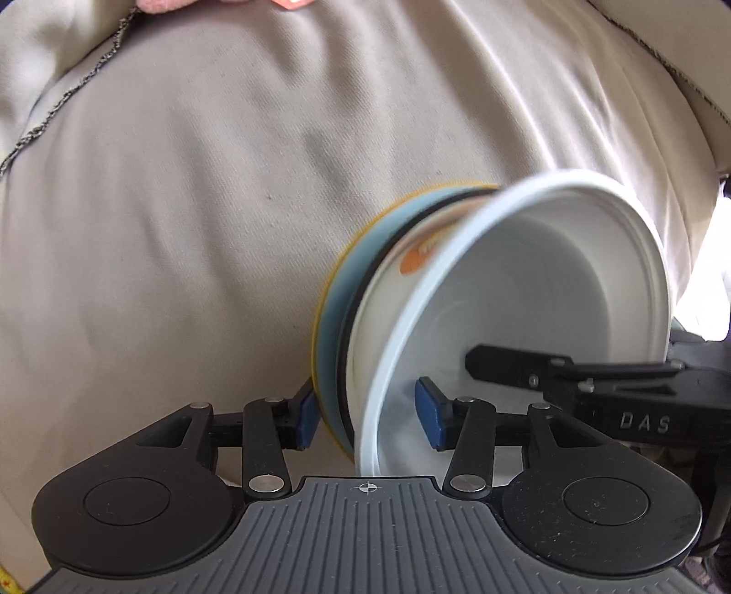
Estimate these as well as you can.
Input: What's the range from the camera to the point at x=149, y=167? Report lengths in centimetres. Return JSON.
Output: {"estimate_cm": 18.4}
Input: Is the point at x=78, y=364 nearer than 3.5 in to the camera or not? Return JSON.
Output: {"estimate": false}
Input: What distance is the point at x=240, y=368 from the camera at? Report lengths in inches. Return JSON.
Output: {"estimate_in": 7.7}
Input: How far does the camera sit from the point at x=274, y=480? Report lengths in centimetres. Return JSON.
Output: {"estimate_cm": 6.2}
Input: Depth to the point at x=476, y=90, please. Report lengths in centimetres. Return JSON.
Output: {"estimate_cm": 20.2}
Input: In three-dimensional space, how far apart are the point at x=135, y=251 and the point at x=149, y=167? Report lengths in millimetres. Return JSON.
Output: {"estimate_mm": 57}
